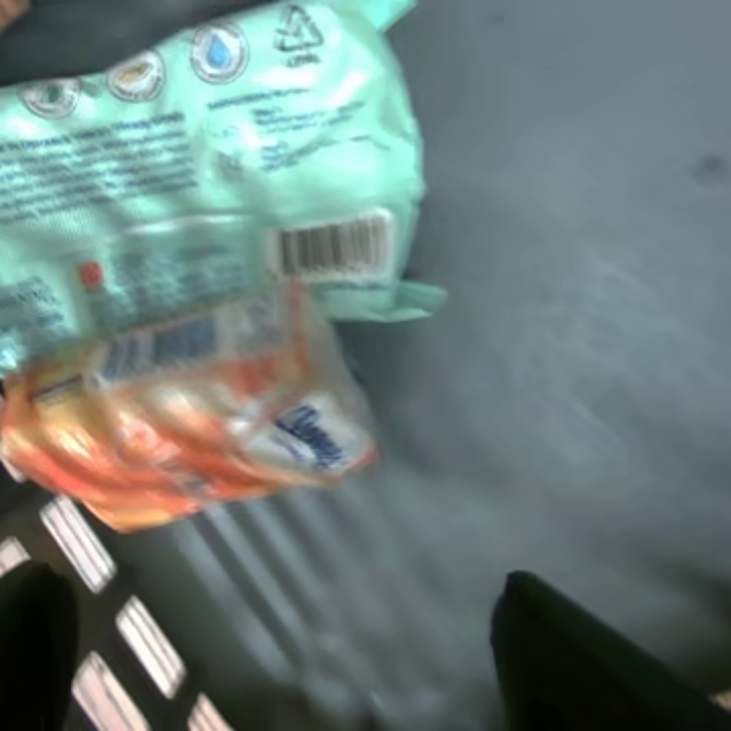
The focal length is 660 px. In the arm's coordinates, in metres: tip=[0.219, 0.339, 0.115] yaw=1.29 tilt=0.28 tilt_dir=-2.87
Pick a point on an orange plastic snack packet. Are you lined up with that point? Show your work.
Orange plastic snack packet: pixel (202, 413)
Spot straight below the gripper: (313, 464)
Offset right in the image ≈ -0.021 m
Offset up in the image ≈ 0.016 m
Image right, in the arm's axes = (cos(yaw), sin(yaw)) = (cos(1.29), sin(1.29)) = (0.277, 0.961)
Image up, in the arm's axes = (-sin(yaw), cos(yaw)) = (-0.961, 0.277)
Move = offset right × image right + offset up × image up = -0.021 × (0.277, 0.961) + 0.016 × (-0.961, 0.277) = (-0.021, -0.016) m
New position = tip + move = (0.219, 0.339) + (-0.021, -0.016) = (0.198, 0.323) m
Length of the move = √((-0.021)² + (-0.016)²) = 0.026 m
Lined up (within 0.02 m)? 0.026 ≥ 0.02, so no
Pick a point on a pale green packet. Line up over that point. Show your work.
Pale green packet: pixel (187, 175)
Spot straight below the gripper: (313, 464)
Offset right in the image ≈ -0.031 m
Offset up in the image ≈ 0.063 m
Image right, in the arm's axes = (cos(yaw), sin(yaw)) = (cos(1.29), sin(1.29)) = (0.277, 0.961)
Image up, in the arm's axes = (-sin(yaw), cos(yaw)) = (-0.961, 0.277)
Move = offset right × image right + offset up × image up = -0.031 × (0.277, 0.961) + 0.063 × (-0.961, 0.277) = (-0.069, -0.012) m
New position = tip + move = (0.219, 0.339) + (-0.069, -0.012) = (0.150, 0.327) m
Length of the move = √((-0.069)² + (-0.012)²) = 0.070 m
Already lined up (within 0.02 m)? 0.070 ≥ 0.02, so no
